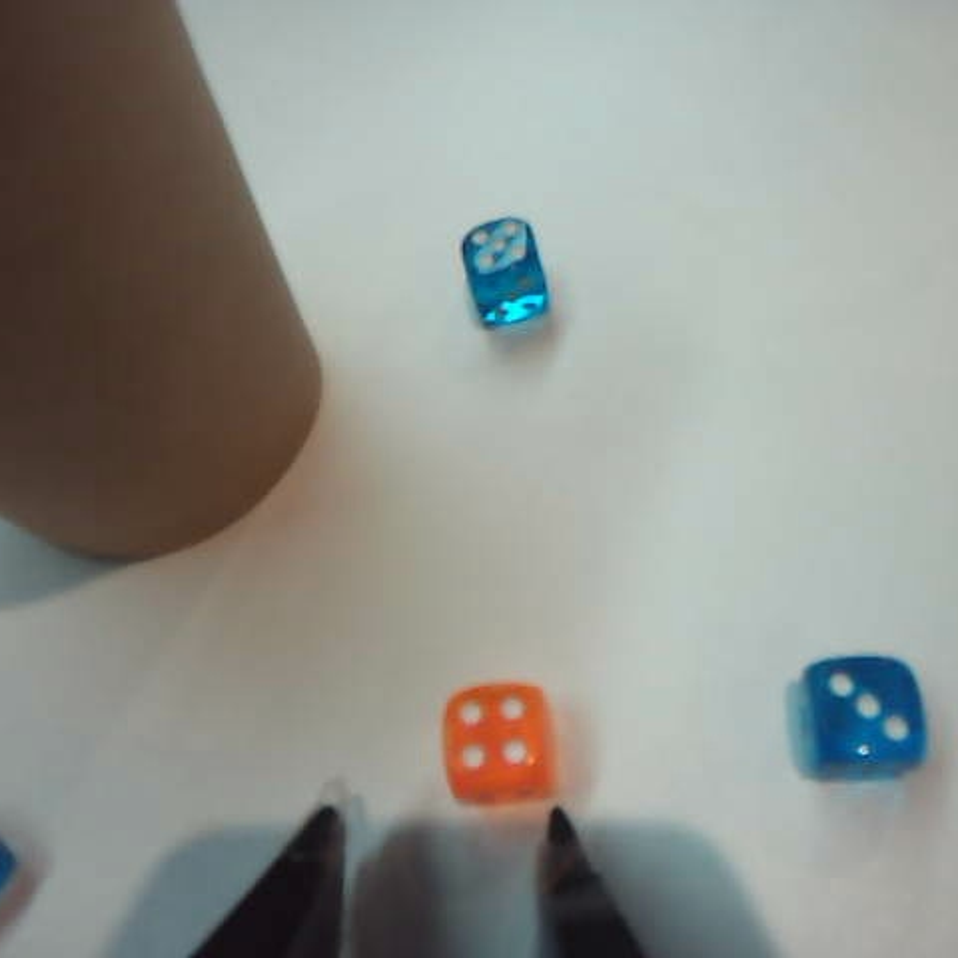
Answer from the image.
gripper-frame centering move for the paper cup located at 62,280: 3.6 cm left and 5.4 cm up.
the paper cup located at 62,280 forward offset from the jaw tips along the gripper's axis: 2.1 cm.
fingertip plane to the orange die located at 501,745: 1.0 cm.
